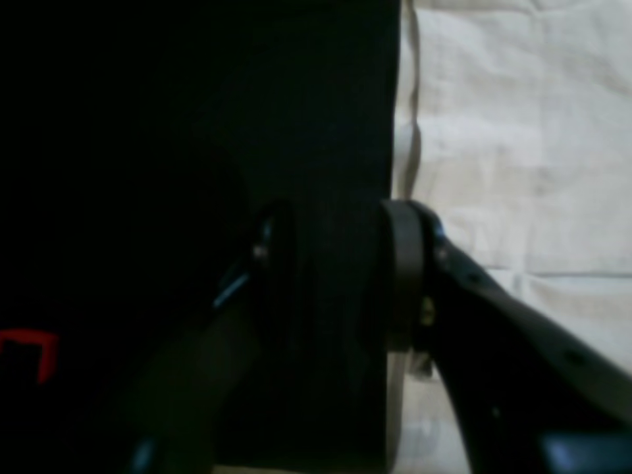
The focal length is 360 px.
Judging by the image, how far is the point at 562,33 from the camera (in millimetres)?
159

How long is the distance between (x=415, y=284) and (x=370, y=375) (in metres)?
0.106

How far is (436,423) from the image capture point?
167 millimetres

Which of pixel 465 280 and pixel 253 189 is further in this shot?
pixel 253 189

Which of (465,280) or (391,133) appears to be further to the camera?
(391,133)

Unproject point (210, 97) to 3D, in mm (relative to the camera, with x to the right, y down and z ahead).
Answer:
(-54, -72, 190)

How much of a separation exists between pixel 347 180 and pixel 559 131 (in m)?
0.103

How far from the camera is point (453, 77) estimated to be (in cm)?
16.8

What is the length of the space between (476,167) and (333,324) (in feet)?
0.339

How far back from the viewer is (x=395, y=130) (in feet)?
0.567

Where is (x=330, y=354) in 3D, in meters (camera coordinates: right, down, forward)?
(0.007, 0.059, 0.179)

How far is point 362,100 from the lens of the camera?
176 millimetres

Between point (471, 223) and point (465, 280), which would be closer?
point (465, 280)

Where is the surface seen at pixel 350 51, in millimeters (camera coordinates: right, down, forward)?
(17, -92, 177)

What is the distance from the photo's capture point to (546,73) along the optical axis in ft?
0.526

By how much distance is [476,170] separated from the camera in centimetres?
16.6

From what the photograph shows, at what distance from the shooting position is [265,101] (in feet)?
0.605

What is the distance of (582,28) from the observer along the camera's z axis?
0.517 feet

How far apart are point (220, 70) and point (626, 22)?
0.196 m

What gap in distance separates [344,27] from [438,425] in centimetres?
20.0

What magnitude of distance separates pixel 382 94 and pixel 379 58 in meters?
0.018
